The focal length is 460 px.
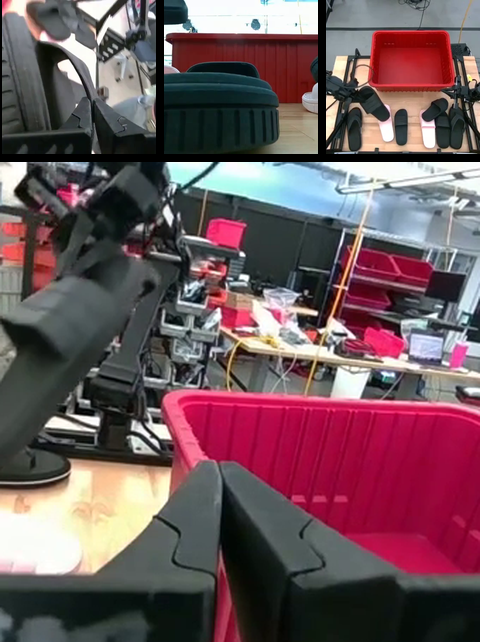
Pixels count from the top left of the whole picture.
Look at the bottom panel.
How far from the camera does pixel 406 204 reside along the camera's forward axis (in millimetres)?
5508

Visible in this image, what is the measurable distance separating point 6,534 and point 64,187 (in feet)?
1.246

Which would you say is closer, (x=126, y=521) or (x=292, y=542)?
(x=292, y=542)

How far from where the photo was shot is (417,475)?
0.686m

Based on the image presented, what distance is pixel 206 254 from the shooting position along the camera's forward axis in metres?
2.391

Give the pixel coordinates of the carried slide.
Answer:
[71, 334]

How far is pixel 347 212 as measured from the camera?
213.17 inches

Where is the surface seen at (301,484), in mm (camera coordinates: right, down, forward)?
(79, 110, 629)

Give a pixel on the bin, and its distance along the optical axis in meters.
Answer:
(395, 469), 0.671 meters

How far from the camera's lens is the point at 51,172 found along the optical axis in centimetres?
45.9

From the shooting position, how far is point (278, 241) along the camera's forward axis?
188.05 inches

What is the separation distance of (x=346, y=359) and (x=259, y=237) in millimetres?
2604

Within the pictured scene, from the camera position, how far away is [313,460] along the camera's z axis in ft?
2.041

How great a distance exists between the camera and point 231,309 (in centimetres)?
278.3

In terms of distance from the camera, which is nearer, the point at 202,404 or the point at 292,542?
the point at 292,542

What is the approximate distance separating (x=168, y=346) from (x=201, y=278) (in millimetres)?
387

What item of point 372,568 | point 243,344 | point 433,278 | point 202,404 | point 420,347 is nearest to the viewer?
point 372,568

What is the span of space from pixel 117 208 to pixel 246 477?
0.472m

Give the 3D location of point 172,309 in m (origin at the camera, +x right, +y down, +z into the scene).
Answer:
(-0.348, -0.473, 2.312)
